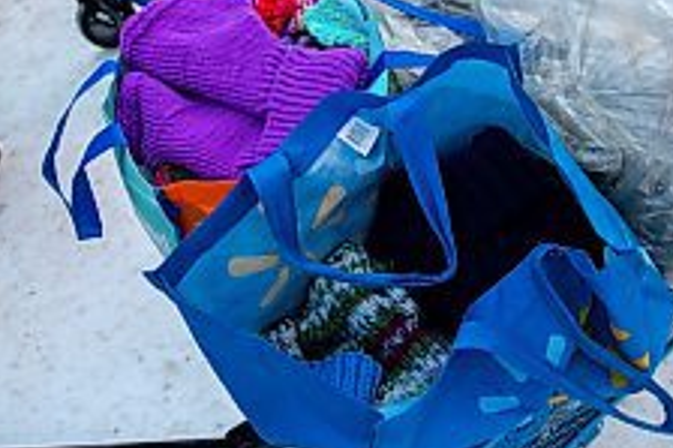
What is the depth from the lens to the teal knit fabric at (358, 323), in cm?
68.2
